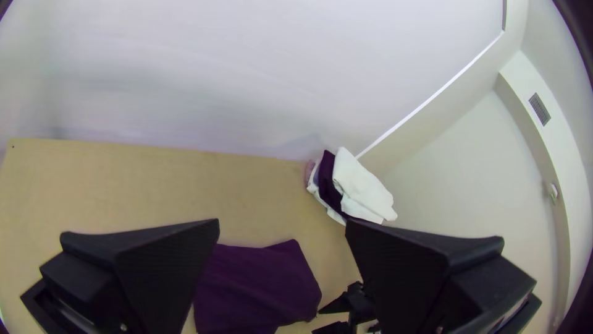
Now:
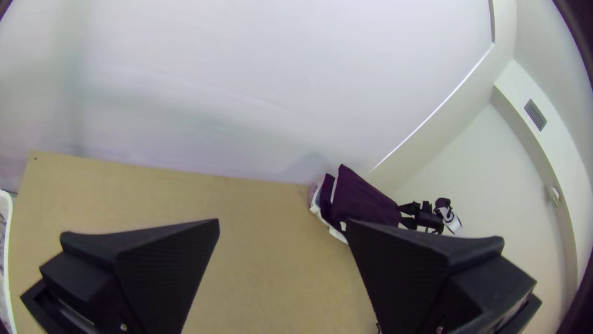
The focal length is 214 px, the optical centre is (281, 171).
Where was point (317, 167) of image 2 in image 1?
[314, 143]
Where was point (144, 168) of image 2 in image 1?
[128, 146]
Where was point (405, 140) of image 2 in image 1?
[406, 121]
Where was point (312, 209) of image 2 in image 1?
[310, 189]
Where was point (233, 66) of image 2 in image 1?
[229, 32]
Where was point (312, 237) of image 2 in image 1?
[309, 220]
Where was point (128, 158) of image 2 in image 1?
[112, 136]
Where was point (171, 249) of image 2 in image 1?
on the gripper
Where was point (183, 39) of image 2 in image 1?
[173, 2]
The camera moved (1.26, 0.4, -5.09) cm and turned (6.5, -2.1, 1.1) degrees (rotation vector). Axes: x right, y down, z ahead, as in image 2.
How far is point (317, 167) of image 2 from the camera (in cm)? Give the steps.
In image 1: (314, 143)
Lens distortion: small
With the camera's turn undone = (314, 143) rotated by (-6.5, 2.1, -1.1) degrees = (321, 167)
Parallax in x = 321 - 317 = 4 px, too small to triangulate
Depth by eye ≈ 93.1 cm
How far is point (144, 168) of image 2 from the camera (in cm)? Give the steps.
In image 1: (128, 146)
Lens distortion: too large to triangulate
Depth by eye ≈ 47.3 cm
